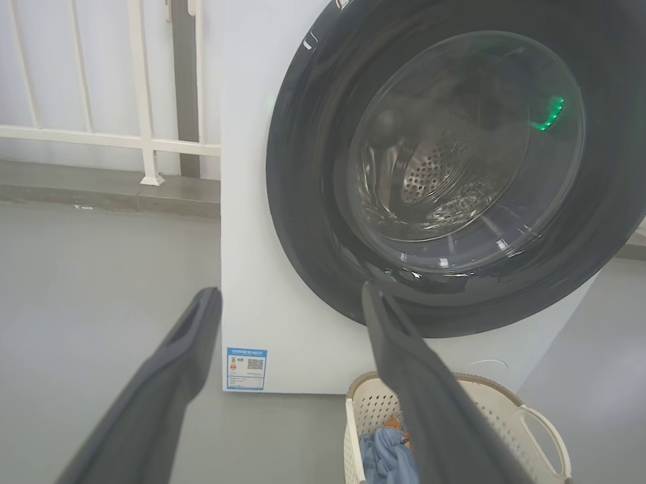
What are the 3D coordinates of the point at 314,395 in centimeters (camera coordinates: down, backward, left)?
(30.4, -63.8, 1.7)

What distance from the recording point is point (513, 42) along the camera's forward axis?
37.8 cm

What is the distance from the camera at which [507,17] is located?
0.355 m

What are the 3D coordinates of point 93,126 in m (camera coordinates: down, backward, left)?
(-0.420, -1.154, 0.832)

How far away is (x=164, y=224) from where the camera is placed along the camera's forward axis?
118.2cm

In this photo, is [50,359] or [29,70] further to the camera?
[29,70]

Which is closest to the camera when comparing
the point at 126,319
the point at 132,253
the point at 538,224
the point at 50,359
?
the point at 538,224

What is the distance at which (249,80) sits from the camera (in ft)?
1.187

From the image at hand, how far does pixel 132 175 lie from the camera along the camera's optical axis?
4.268 ft

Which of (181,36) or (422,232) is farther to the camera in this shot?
(181,36)

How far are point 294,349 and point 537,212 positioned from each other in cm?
42.4

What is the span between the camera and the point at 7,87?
104.0 cm

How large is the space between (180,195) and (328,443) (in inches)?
39.82

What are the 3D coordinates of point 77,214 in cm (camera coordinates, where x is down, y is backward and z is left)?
(-10.3, -114.3, 89.4)

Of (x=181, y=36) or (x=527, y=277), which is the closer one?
(x=527, y=277)

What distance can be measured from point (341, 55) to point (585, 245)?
412 mm

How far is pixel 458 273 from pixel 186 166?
1.164 meters

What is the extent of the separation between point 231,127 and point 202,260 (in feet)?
2.327

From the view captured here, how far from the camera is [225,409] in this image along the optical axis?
0.581m

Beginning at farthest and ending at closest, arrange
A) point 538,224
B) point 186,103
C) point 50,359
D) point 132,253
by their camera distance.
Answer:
point 186,103
point 132,253
point 50,359
point 538,224

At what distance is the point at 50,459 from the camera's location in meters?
0.449

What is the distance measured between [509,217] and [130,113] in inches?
48.80

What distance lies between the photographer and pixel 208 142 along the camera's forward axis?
1256 mm
